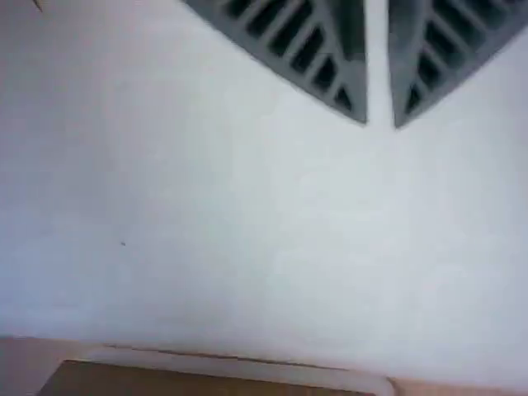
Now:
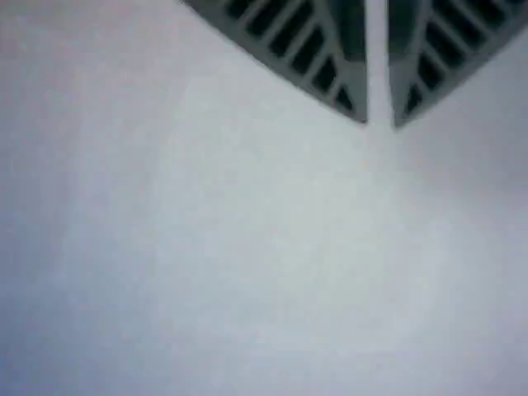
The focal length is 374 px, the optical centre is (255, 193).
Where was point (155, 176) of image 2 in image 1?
[168, 306]
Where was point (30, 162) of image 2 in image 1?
[101, 300]
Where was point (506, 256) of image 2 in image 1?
[366, 348]
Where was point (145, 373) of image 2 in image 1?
out of view
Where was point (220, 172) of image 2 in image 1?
[204, 302]
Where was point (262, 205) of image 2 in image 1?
[227, 321]
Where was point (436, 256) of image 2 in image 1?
[325, 349]
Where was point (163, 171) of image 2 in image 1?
[172, 303]
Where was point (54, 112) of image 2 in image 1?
[115, 272]
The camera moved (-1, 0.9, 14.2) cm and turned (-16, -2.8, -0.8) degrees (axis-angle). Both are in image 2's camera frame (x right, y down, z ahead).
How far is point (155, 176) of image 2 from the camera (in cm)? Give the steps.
Same point in image 1: (168, 306)
Lens distortion: small
Without the rotation = (168, 306) rotated by (16, 2.8, 0.8) degrees = (190, 197)
Shift in x = 190 - 155 = 35 px
Pixels from centre = 190 - 255 = -65 px
Depth = (focal length * move right - pixels from centre * move ahead) / shift = (374 * (-1) - (-65) * 14.2) / 35 = (-374 - (-923)) / 35 = 549 / 35 = 15.7 cm
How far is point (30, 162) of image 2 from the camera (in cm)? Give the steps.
Same point in image 1: (101, 300)
Lens distortion: small
Without the rotation = (101, 300) rotated by (16, 2.8, 0.8) degrees = (127, 190)
Shift in x = 127 - 30 = 97 px
Pixels from centre = 127 - 255 = -128 px
Depth = (focal length * move right - pixels from centre * move ahead) / shift = (374 * (-1) - (-128) * 14.2) / 97 = (-374 - (-1817.6)) / 97 = 1443.6 / 97 = 14.9 cm
